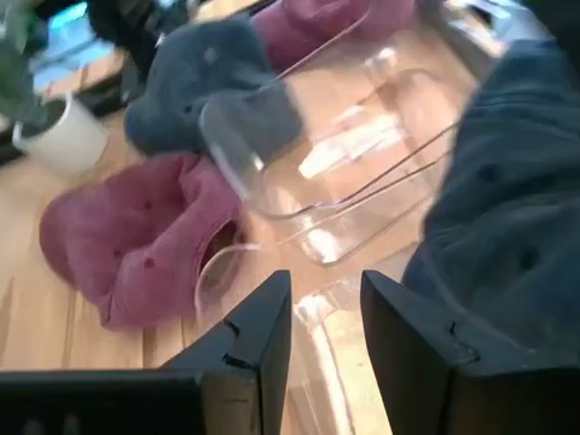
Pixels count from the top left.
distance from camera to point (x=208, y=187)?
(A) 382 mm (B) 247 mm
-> (A)
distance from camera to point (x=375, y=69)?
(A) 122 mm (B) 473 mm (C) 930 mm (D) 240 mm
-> (B)
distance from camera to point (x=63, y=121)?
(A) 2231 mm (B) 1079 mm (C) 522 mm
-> (C)
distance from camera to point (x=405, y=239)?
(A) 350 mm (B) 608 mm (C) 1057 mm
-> (A)
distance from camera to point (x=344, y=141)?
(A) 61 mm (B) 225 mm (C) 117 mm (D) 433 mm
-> (D)
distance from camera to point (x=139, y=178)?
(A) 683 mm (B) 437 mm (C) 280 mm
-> (B)
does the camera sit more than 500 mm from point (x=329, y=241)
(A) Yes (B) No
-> (B)
